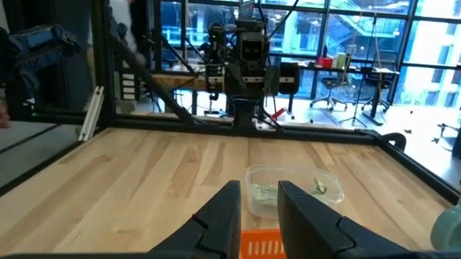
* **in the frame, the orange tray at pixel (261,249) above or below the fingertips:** below
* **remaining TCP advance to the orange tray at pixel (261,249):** 14.7 cm
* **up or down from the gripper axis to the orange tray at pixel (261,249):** down
